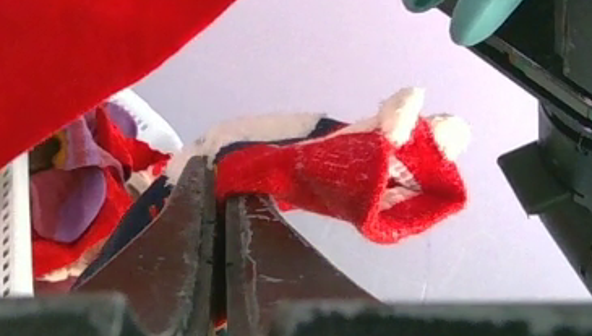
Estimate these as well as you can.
### camera to the surface at (493, 117) distance pls
Answer in inches.
31.6 inches.

### Tell me the distance from the camera to the surface at (532, 41). Answer in inches.
6.5 inches.

### Tell me how far into the scene the surface at (299, 28) sits, measured from the camera. Answer in inches.
32.5 inches.

### Between the surface at (359, 203) and the surface at (373, 26), how far is it in inches?
28.2 inches.

### dist the surface at (274, 57) to the surface at (532, 41) in inches?
26.8 inches.

### Determine whether the surface at (373, 26) is positioned farther from the camera than the surface at (359, 203).
Yes.

